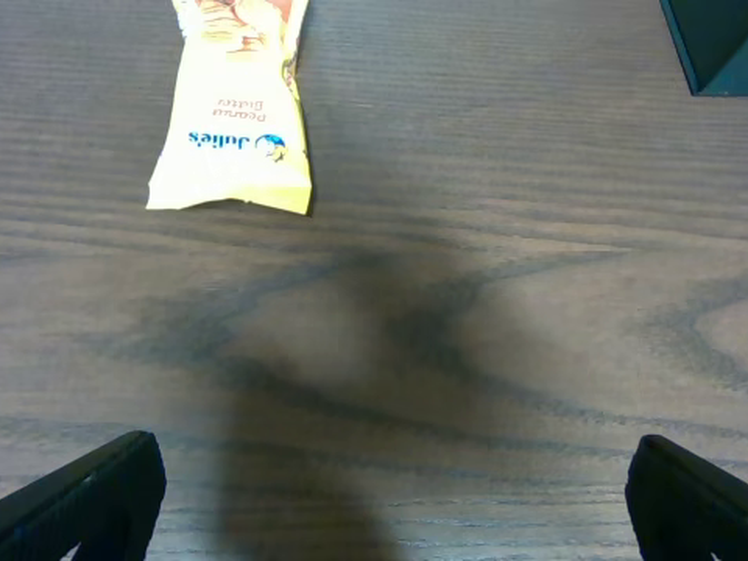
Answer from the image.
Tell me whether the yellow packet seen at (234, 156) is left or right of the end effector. left
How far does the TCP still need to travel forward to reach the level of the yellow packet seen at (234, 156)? 14 cm
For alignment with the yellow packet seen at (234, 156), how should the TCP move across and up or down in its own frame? left: 6 cm, up: 3 cm
